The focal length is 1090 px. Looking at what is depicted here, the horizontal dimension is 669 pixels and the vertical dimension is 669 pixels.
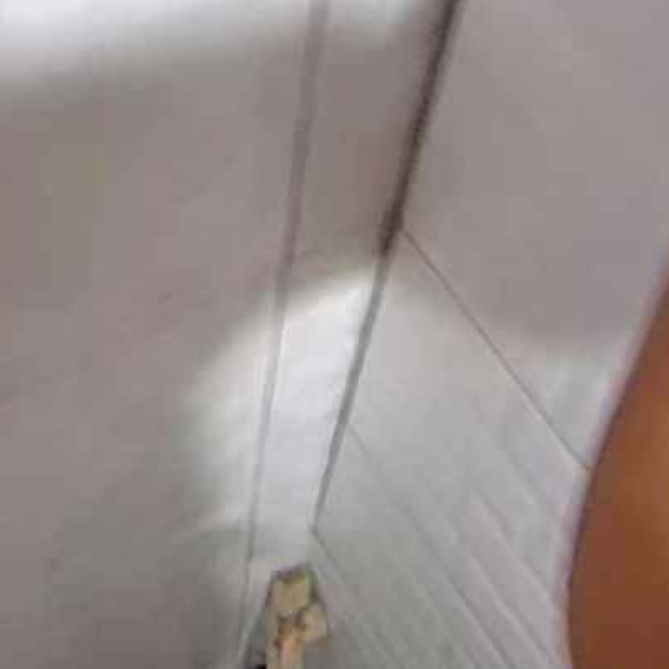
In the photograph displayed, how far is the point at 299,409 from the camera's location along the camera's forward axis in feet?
2.541

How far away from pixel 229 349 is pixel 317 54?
222 mm

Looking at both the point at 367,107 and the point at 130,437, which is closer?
the point at 367,107

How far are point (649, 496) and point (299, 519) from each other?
74.1 centimetres

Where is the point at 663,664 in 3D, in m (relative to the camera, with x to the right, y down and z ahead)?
(0.090, 0.091, 0.303)

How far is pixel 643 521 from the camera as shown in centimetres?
31.0

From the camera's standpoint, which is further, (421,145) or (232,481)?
(232,481)

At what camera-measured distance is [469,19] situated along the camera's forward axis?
1.580ft

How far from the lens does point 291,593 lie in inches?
44.26

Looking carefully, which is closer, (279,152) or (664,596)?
(664,596)

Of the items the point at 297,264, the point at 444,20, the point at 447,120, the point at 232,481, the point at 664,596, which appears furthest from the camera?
the point at 232,481

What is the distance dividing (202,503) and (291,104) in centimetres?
42.6

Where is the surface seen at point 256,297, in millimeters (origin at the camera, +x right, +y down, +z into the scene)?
(-43, -20, 601)

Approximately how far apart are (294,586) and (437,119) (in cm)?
69.7

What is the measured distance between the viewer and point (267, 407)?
2.418 feet

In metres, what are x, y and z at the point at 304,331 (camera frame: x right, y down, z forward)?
(-0.019, -0.002, 0.671)

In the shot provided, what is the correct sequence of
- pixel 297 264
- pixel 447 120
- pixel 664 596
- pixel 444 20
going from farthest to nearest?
pixel 297 264, pixel 447 120, pixel 444 20, pixel 664 596

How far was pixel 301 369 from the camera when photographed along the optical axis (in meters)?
0.714

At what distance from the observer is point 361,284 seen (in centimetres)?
66.4

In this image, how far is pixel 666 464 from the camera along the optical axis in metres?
0.305

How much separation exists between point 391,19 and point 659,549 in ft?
0.834

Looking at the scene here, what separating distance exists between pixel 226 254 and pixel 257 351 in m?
0.125

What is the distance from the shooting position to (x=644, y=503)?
1.017 ft
